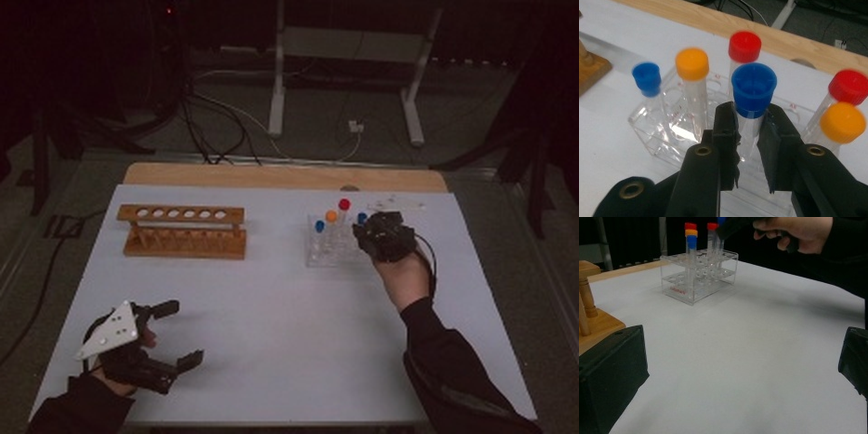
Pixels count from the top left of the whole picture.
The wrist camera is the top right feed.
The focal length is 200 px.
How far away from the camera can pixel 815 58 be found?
0.342 meters

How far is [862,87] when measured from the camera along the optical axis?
4.36 inches

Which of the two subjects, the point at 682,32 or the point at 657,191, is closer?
the point at 657,191

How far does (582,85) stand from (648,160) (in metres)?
0.132

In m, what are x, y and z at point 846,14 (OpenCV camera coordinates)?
(0.956, -0.731, 1.543)

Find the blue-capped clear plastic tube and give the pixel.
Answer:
[752, 93]

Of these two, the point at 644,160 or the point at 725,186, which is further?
the point at 644,160

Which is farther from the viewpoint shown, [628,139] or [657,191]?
[628,139]

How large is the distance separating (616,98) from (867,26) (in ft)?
5.888

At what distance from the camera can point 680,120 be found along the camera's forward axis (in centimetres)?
21.9

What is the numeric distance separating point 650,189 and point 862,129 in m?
0.104

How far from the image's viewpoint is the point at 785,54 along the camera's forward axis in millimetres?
345

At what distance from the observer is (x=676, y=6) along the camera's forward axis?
0.415 meters

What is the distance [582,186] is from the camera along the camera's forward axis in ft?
0.642

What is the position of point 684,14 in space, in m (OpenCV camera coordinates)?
(-0.077, -0.186, 0.400)

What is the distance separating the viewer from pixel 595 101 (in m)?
0.252

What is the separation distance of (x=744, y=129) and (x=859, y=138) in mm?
215

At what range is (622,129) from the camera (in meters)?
0.231
